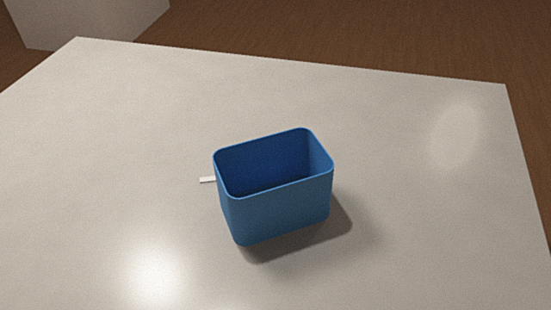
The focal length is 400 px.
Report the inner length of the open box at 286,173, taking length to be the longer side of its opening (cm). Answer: 13 cm.
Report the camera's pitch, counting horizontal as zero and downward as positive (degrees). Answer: 43°.
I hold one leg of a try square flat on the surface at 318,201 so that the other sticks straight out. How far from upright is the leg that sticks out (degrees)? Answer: 90°.
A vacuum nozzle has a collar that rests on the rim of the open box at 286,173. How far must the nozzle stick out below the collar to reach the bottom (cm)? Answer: 9 cm.
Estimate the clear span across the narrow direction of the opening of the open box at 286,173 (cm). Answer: 8 cm.
